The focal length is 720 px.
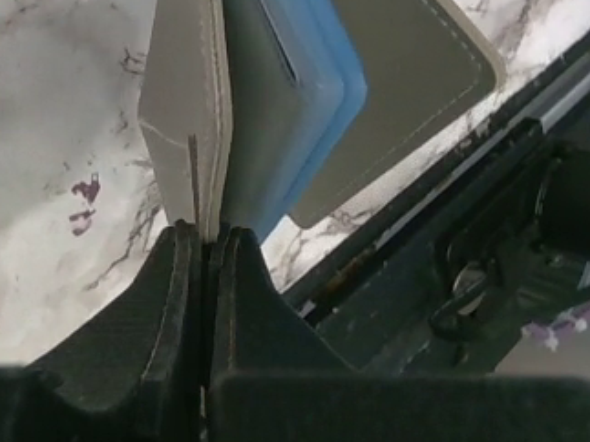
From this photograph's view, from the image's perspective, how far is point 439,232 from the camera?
15.16 inches

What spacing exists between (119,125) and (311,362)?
179mm

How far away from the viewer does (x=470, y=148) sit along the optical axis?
388mm

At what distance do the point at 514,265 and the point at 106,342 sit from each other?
373 millimetres

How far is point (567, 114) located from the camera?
44.4cm

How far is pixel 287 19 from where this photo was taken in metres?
0.123

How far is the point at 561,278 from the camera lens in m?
0.461

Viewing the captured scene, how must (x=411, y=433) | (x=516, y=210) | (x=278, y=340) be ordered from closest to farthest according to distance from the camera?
(x=411, y=433), (x=278, y=340), (x=516, y=210)

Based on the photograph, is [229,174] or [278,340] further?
[229,174]

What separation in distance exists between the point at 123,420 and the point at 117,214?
0.213 meters

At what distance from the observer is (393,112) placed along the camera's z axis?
171 mm

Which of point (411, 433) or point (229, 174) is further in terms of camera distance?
point (229, 174)

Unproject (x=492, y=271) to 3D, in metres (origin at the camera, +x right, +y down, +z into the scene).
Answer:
(0.109, 0.027, 0.411)

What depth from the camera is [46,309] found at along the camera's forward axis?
0.243 metres

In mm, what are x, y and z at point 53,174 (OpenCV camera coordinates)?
(-80, -15, 231)

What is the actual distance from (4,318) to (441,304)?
0.243 m

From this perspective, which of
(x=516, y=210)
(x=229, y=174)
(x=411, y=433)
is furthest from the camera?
(x=516, y=210)

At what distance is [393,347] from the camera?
0.385 metres

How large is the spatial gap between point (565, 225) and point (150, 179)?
25.3 cm

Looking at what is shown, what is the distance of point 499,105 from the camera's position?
39.6 centimetres

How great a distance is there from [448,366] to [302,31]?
13.06 inches

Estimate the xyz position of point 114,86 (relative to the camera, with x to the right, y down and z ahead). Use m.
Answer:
(-0.061, -0.046, 0.236)
